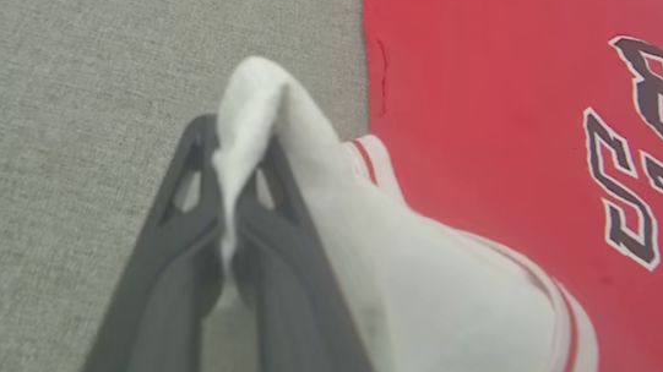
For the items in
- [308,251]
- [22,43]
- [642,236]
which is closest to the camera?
[308,251]

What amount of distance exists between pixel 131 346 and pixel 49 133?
0.154 metres

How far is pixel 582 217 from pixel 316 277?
0.663ft

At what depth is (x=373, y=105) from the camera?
0.247 m

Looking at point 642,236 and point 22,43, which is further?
point 642,236

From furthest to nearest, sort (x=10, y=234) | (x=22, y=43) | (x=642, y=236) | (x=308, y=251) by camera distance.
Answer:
(x=642, y=236) > (x=22, y=43) > (x=10, y=234) > (x=308, y=251)

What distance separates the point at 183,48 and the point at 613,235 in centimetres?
18.3

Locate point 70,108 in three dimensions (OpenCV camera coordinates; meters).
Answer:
(-0.092, -0.027, 0.201)

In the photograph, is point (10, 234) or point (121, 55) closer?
point (10, 234)

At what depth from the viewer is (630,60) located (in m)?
0.334

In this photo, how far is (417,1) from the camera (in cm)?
30.2

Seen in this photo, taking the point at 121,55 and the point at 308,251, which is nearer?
the point at 308,251

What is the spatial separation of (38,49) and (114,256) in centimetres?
9.0

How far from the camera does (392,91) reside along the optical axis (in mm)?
254

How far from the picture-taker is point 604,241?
0.247 m

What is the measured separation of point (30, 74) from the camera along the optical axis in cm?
20.3

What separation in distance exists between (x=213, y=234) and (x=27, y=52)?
0.563ft

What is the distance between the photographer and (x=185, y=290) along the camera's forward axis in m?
0.071

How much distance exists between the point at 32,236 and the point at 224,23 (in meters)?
0.122

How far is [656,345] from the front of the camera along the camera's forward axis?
8.96 inches

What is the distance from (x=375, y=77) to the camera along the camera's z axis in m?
0.256

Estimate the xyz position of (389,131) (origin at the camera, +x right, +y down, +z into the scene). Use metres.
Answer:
(0.022, -0.022, 0.240)

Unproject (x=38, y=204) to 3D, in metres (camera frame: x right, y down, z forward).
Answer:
(-0.091, 0.007, 0.180)
